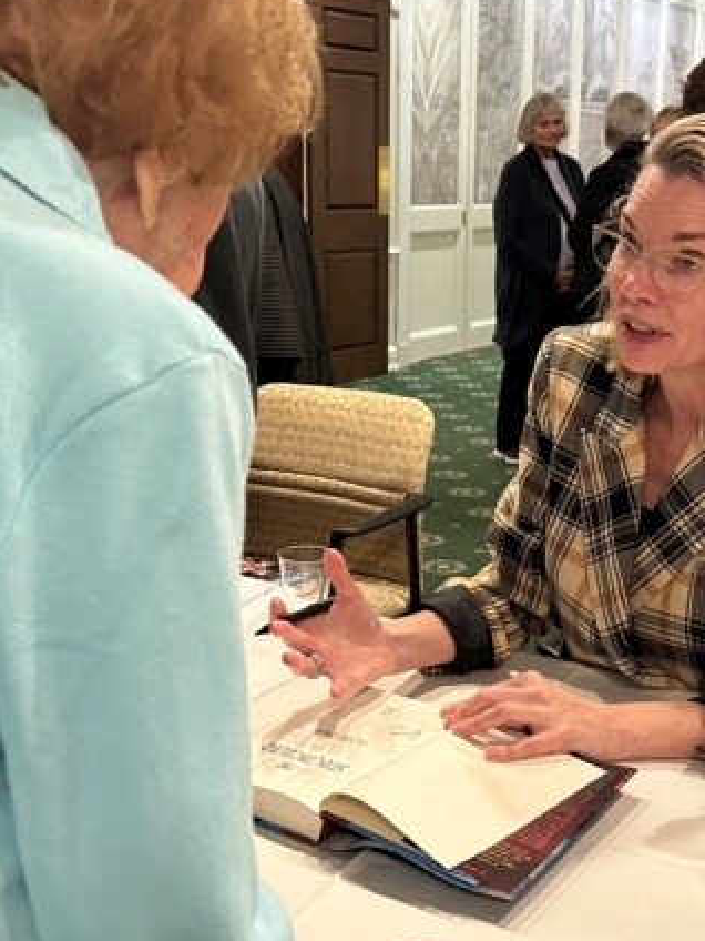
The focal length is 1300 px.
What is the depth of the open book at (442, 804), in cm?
123.5
